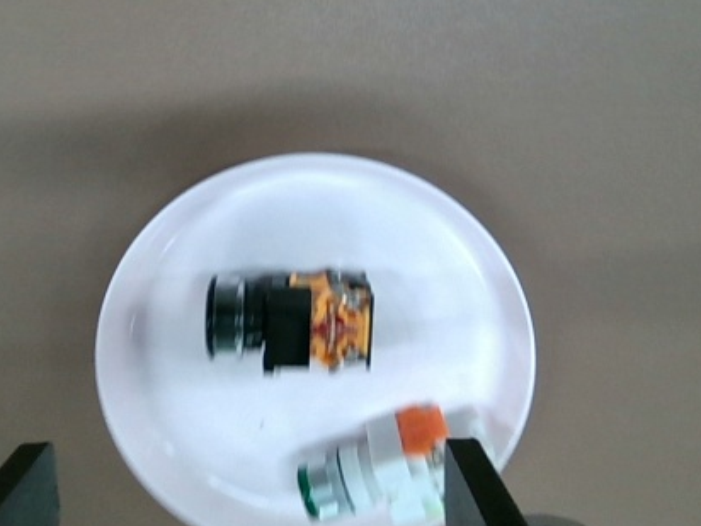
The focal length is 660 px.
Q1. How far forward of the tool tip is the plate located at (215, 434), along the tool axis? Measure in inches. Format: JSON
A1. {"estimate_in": 5.2}

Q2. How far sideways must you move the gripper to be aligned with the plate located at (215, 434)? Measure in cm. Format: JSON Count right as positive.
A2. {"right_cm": -2.4}

